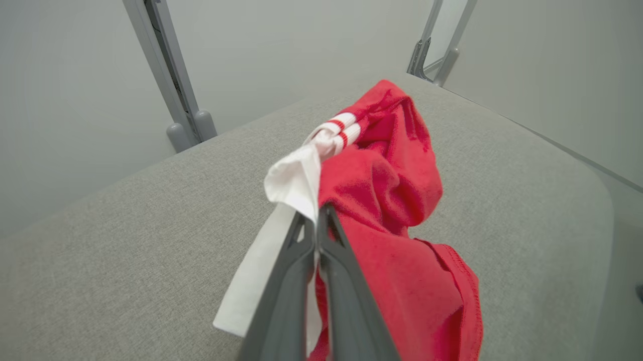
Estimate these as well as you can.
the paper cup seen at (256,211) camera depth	not in this picture
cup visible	no
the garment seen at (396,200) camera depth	13 cm
